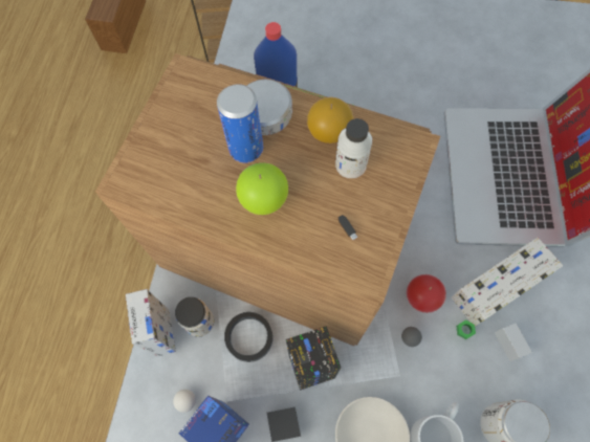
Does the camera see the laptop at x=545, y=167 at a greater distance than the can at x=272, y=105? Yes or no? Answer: yes
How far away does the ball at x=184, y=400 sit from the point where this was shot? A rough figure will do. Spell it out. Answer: forty inches
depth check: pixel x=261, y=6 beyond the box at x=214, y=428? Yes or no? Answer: yes
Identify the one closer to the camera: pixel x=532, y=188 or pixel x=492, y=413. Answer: pixel x=492, y=413
